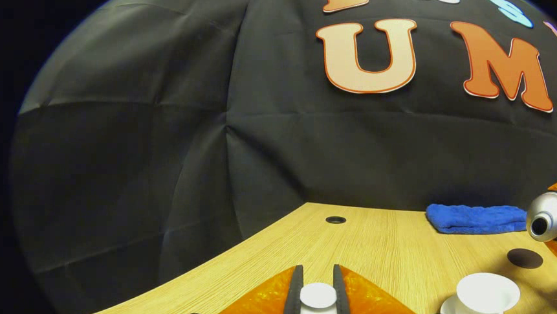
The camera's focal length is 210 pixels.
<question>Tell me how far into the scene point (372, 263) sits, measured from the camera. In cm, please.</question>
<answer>Roughly 28.4 centimetres.</answer>
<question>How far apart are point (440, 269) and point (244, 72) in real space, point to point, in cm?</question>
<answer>roughly 83.6 centimetres</answer>
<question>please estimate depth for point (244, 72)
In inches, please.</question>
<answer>I'd estimate 27.5 inches.</answer>
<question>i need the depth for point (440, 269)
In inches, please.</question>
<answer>About 8.3 inches.</answer>
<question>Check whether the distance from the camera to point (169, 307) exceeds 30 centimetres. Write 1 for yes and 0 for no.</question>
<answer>0</answer>
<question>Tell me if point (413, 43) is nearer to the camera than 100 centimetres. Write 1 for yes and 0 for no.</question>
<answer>1</answer>
